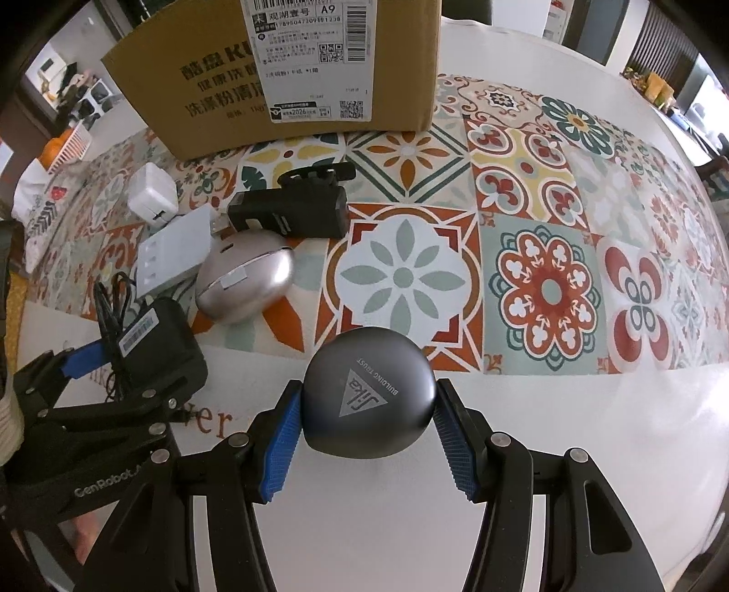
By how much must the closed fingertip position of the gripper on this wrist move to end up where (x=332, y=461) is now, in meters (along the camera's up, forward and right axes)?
(-0.041, 0.004, -0.020)

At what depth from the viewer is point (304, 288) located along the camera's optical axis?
15.7 centimetres

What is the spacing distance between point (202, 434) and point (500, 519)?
0.167m

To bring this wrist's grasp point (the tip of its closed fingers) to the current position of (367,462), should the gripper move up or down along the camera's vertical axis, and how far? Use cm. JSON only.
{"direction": "down", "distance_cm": 4.1}

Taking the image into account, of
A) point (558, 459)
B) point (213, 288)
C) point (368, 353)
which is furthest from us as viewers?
point (213, 288)

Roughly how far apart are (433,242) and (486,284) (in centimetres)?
3.9

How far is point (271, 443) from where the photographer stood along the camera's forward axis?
76mm

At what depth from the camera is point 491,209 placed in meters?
0.160

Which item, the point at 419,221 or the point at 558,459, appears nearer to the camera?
the point at 558,459

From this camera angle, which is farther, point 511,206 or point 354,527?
point 511,206

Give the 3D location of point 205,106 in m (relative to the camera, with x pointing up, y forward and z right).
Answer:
(0.156, 0.141, -0.123)

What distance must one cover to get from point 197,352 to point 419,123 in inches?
8.32

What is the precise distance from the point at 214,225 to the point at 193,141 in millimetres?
109

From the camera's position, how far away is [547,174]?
0.539ft

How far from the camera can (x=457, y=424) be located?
0.278 feet

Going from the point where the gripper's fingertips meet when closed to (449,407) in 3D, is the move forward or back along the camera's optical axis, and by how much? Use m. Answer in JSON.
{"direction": "back", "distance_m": 0.034}

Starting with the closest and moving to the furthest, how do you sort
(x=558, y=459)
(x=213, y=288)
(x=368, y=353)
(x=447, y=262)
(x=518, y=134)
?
(x=558, y=459)
(x=368, y=353)
(x=213, y=288)
(x=447, y=262)
(x=518, y=134)

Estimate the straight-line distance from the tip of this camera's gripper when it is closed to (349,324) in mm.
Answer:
39

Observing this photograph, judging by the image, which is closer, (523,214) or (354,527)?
(354,527)

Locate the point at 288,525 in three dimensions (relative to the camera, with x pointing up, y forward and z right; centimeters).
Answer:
(-12.3, 12.5, -4.7)

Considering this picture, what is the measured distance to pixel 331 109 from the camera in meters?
0.159

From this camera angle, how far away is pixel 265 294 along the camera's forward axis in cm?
13.5

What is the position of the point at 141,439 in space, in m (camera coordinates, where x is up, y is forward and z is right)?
(-0.045, 0.069, -0.082)

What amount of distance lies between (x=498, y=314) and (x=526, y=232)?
6.1 centimetres

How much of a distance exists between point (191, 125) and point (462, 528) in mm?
341

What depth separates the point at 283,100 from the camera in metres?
0.148

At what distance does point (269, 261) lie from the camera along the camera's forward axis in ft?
0.440
